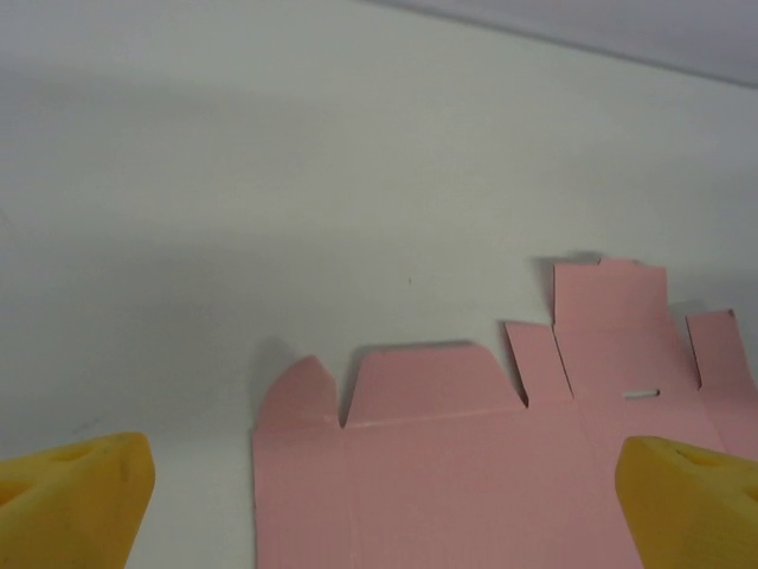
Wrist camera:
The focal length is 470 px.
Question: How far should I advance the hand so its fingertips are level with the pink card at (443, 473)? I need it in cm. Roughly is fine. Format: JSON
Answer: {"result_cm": 9}

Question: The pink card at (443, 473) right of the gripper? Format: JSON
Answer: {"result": true}

